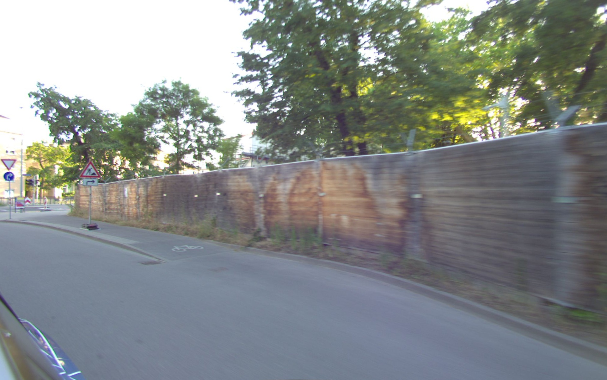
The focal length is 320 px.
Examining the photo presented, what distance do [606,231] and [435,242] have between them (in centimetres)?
247

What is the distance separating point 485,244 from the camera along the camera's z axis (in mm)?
4699

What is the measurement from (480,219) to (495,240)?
1.19 feet

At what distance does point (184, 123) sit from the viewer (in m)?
15.4

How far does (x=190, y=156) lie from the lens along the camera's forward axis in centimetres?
1919

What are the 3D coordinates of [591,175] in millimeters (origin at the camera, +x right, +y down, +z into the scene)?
(3289, -150, 3547)

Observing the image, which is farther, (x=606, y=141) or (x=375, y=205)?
(x=375, y=205)

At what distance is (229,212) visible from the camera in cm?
1058

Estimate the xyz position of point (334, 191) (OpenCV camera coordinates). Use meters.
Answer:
(0.85, 0.06, 7.49)

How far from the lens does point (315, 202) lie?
7934 millimetres

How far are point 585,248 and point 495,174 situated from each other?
1.40 m

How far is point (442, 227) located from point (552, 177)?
1.92 meters

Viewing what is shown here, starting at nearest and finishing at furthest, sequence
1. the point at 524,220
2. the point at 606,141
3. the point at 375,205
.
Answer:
the point at 606,141 → the point at 524,220 → the point at 375,205

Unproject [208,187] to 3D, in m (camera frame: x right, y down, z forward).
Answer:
(-3.31, -0.06, 11.60)

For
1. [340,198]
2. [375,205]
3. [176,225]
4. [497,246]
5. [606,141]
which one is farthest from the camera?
[176,225]

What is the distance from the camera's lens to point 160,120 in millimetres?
16422

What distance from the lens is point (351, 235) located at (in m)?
7.20

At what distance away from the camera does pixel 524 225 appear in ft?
13.9

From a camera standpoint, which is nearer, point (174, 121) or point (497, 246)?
point (497, 246)

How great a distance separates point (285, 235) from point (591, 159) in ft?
21.3

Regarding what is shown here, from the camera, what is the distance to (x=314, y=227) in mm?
8021

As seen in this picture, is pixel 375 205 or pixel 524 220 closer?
pixel 524 220

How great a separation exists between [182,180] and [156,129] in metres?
4.19
